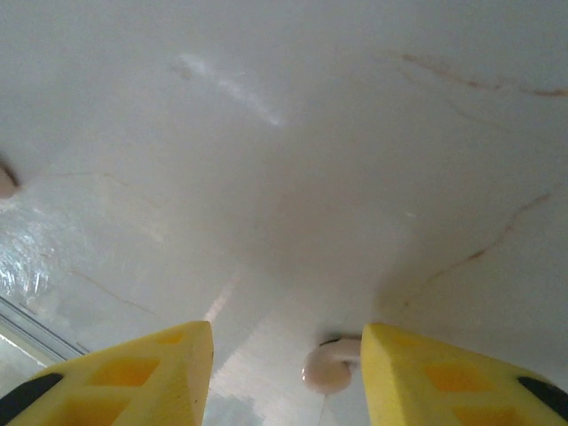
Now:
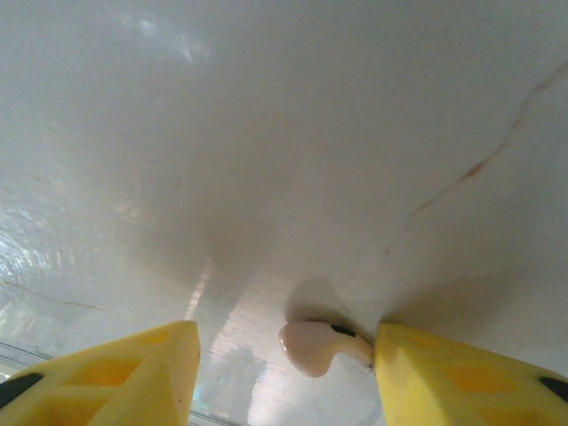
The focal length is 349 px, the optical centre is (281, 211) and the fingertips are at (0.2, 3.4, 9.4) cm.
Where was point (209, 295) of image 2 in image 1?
[237, 306]
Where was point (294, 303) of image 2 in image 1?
[316, 332]
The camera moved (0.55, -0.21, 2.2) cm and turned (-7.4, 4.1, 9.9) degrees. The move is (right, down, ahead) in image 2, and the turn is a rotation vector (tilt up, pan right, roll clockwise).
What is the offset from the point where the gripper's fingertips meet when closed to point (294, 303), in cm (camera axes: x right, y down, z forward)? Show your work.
Same point in image 1: (316, 332)
Lens distortion: small
Corrected for the turn = (316, 332) rotated by (7.4, -4.1, -9.9) degrees = (306, 278)
Parallax in y = 278 - 303 = -25 px
Pixels from centre = 278 - 211 = 67 px
Depth = (focal length × move down - pixels from centre × move ahead) / parallax = (349 × (-0.21) - 67 × 2.2) / (-25) = (-73.29 - 147.4) / (-25) = -220.69 / (-25) = 8.8 cm
Right of the camera = (x - centre x) × depth / focal length = (294 - 281) × 8.8 / 349 = 0.3 cm
Down from the camera = (y - centre y) × depth / focal length = (303 - 211) × 8.8 / 349 = 2.3 cm
Offset = (right, down, depth) - fingertips = (0.3, 2.3, 8.8) - (0.2, 3.4, 9.4) = (0.1, -1.1, -0.6) cm
If I closed now, would that point be between the fingertips? maybe
